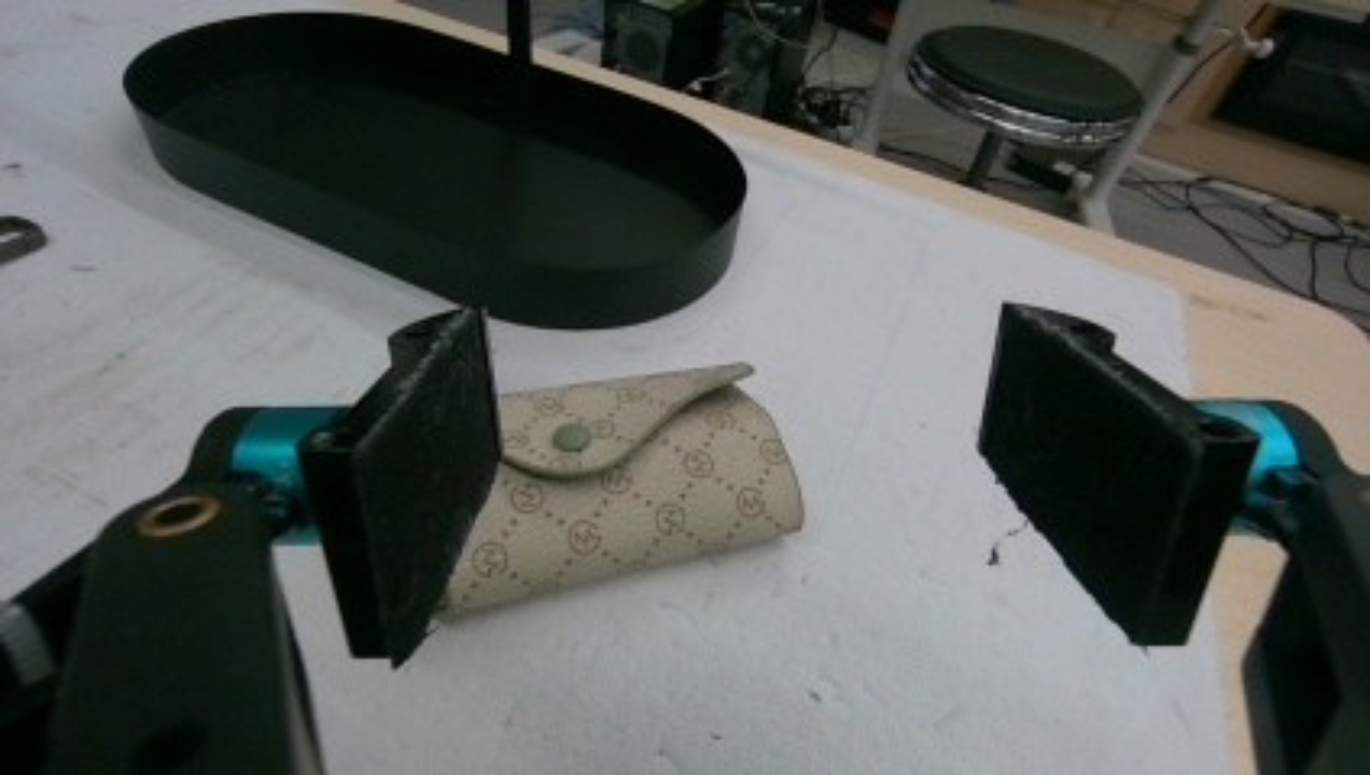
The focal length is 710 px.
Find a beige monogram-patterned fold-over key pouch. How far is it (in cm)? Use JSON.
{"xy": [644, 479], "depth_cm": 19.3}
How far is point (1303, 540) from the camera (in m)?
0.067
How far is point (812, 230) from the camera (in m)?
0.347
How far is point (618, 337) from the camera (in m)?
0.272
